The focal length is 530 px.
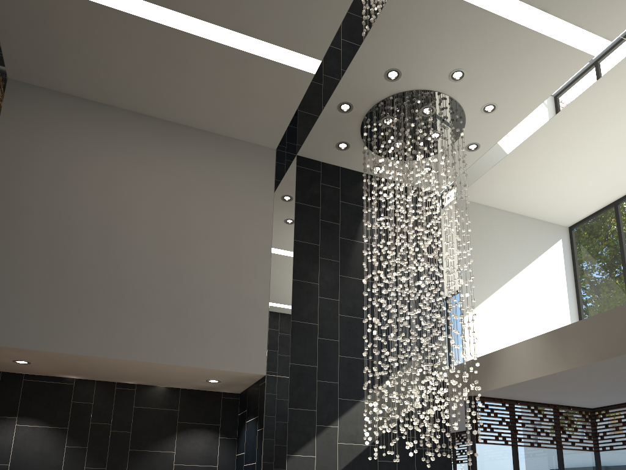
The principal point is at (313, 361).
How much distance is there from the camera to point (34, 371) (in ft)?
21.1

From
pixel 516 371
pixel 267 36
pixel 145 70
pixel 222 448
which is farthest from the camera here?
pixel 222 448

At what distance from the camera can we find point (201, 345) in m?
6.14

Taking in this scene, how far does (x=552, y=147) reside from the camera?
6.98 meters

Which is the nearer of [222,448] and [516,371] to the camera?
[516,371]

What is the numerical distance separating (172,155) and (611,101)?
5275mm

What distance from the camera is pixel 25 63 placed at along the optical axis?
582cm

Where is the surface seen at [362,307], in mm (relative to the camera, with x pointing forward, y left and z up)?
(7080, -661, 728)

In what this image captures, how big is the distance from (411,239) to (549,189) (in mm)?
3071

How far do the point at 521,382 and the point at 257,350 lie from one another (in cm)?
325

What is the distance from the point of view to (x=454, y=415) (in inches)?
209

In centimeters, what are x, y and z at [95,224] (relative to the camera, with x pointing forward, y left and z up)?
(601, 248, 156)

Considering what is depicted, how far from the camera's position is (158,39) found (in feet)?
17.9

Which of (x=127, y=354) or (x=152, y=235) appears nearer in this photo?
(x=127, y=354)

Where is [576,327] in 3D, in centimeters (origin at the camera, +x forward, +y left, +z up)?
(576, -288, 37)

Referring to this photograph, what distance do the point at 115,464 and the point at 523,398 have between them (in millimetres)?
5569

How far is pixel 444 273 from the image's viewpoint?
7750 millimetres

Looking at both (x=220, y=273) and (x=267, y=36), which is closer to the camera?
(x=267, y=36)

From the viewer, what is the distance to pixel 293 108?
6.39 m

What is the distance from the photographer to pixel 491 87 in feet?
19.7

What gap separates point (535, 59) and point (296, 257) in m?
3.43

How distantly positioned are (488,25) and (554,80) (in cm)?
118

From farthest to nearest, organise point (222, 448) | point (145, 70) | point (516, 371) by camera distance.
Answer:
point (222, 448), point (516, 371), point (145, 70)
